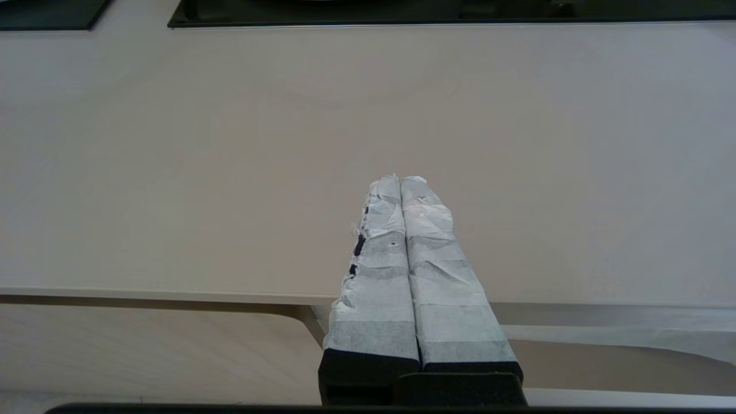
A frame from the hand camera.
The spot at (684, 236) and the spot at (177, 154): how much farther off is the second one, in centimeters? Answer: Something like 5.7 cm.
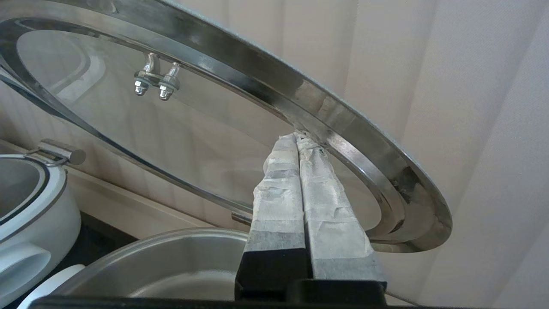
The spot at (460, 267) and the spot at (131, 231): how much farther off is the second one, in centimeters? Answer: Something like 21.7 cm.
